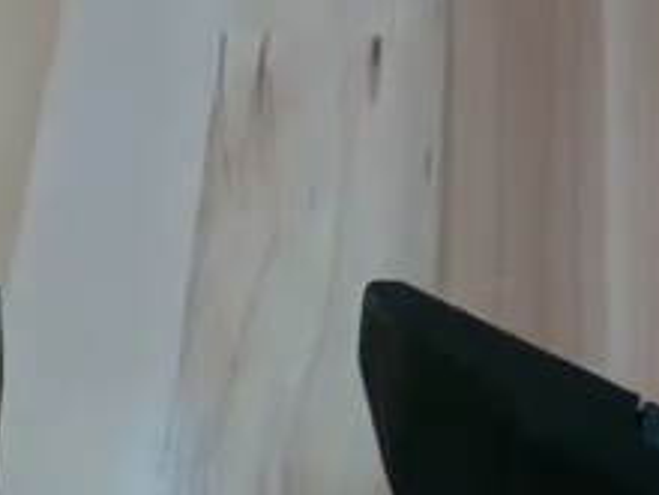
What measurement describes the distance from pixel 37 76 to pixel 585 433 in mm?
193

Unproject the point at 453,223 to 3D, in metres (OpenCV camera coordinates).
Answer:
(0.025, -0.006, 0.224)

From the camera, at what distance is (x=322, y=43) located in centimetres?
23.7

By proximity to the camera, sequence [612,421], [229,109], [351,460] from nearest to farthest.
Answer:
[612,421], [351,460], [229,109]

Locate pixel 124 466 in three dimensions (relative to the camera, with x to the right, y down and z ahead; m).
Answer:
(-0.045, 0.048, 0.211)

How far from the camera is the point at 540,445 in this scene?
78 mm

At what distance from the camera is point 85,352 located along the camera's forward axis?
0.715 feet

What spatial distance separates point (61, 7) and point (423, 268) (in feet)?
0.369

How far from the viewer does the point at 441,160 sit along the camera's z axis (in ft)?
0.748

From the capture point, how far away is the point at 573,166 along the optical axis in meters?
0.227

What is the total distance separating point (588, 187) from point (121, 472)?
11.7 centimetres

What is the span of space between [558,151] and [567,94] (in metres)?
0.014

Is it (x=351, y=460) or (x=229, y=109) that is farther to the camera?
(x=229, y=109)

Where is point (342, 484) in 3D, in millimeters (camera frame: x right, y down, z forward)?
(1, 48, 210)

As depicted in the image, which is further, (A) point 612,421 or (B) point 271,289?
(B) point 271,289

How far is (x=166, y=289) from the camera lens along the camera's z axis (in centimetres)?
22.1

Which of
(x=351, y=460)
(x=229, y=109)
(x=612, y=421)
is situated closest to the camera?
(x=612, y=421)

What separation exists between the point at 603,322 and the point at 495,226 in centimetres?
2.8

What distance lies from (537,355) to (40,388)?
15.0cm

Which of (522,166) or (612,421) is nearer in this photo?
(612,421)

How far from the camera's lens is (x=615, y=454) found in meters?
0.074

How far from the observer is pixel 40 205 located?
0.228 metres

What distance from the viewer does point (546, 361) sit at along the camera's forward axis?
0.091 meters
